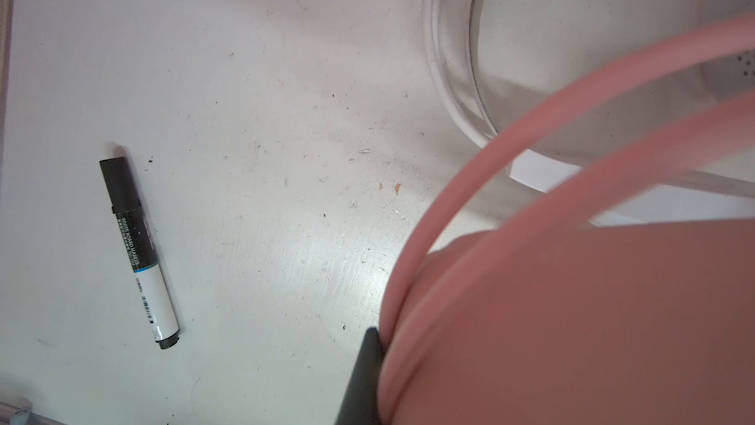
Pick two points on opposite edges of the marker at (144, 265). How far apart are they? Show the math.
Actual size ≈ 14.5 cm
Opposite edges: (111, 158), (169, 347)
Size in pixels = √((169 - 111)² + (347 - 158)²) = 198 px
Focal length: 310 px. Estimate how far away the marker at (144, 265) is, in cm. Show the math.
Depth = focal length × actual size / size in pixels = 310 × 14.5 / 198 = 22.7 cm
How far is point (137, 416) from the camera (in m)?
0.278
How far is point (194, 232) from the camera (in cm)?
24.5
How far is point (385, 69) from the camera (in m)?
0.217
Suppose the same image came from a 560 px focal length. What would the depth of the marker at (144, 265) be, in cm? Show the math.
Depth = focal length × actual size / size in pixels = 560 × 14.5 / 198 = 41.0 cm
